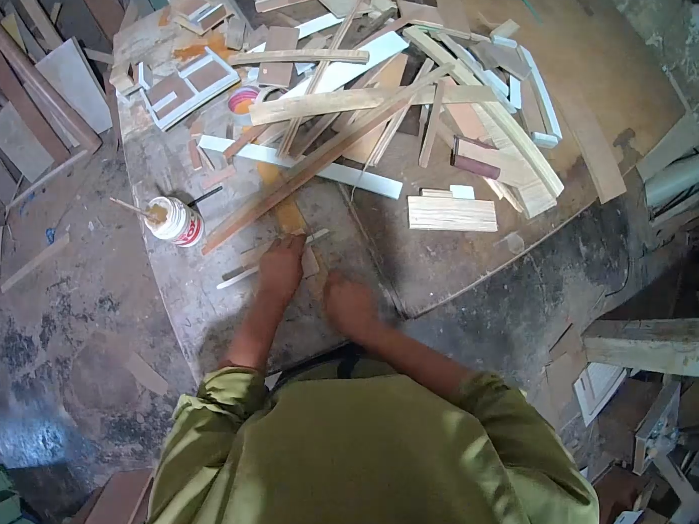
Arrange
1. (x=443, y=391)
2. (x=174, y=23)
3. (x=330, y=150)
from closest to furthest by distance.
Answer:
(x=443, y=391)
(x=330, y=150)
(x=174, y=23)

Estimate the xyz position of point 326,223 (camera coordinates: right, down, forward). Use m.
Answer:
(-0.044, -0.075, 0.606)

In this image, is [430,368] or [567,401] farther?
[567,401]

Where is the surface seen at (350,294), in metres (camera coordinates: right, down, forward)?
(0.001, 0.051, 0.487)

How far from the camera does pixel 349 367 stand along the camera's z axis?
1.593ft

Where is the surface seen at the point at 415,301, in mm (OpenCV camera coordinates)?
(121, 72, 550)

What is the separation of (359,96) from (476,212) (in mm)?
321

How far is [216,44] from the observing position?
649mm

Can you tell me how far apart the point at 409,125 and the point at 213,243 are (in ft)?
1.537

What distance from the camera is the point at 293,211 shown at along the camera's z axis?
0.613 metres

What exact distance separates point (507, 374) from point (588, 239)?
111.2cm

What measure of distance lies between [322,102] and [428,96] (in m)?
0.223

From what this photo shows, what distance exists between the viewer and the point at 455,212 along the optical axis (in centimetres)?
56.8

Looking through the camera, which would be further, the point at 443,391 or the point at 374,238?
the point at 374,238

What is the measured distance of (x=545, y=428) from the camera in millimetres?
235

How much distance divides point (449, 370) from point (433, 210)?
0.306 m

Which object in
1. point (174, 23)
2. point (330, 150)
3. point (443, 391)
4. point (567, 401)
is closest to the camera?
point (443, 391)

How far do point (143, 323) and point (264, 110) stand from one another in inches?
57.68

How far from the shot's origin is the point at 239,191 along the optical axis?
601mm

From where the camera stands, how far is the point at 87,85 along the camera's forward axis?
1157mm

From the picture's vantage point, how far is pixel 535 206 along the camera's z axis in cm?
58.5

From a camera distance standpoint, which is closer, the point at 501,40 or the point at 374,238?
the point at 374,238

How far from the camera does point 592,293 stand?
1611mm
